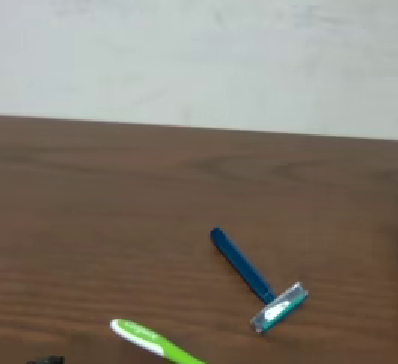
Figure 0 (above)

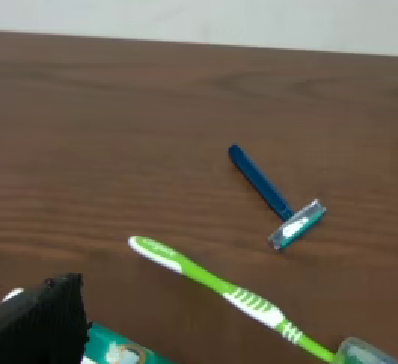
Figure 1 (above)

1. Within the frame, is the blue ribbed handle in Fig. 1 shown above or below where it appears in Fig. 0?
above
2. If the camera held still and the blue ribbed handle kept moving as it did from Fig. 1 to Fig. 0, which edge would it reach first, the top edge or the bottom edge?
the bottom edge
